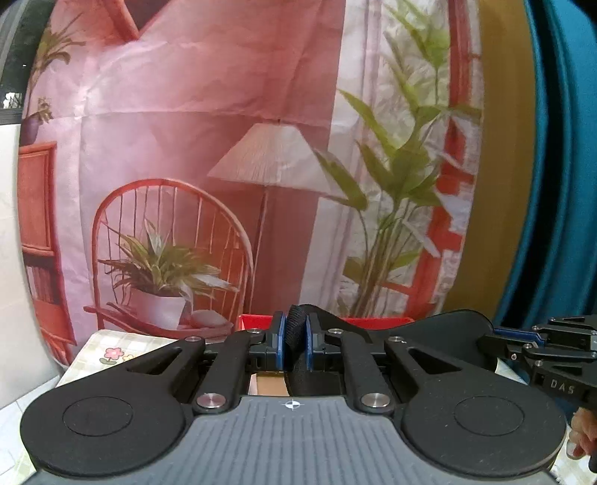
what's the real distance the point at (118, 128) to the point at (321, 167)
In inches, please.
16.8
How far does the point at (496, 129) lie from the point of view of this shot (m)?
0.518
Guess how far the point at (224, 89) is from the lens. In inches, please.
17.4
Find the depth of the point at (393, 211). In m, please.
0.562
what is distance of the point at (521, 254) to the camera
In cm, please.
61.3
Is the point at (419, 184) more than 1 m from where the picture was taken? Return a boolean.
false
